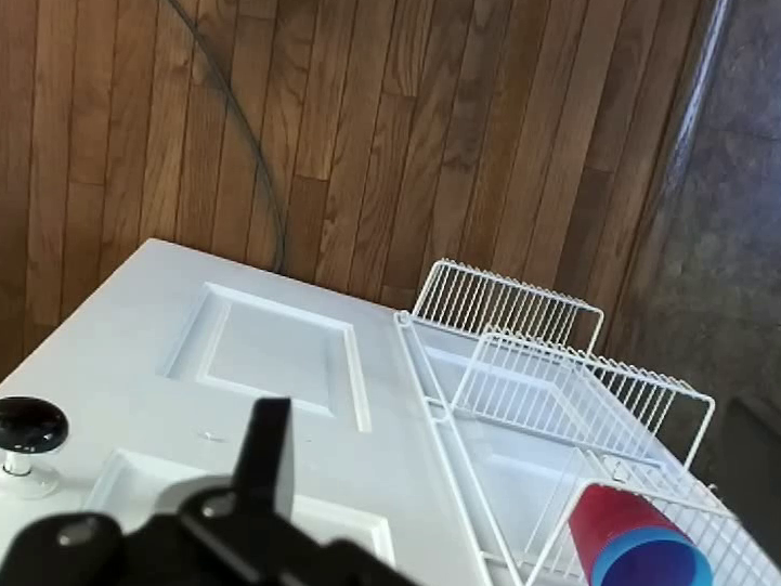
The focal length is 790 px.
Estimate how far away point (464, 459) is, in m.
0.798
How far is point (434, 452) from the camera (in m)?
0.799
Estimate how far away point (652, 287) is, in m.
1.327
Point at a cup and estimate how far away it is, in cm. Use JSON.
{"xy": [640, 559], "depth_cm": 54.5}
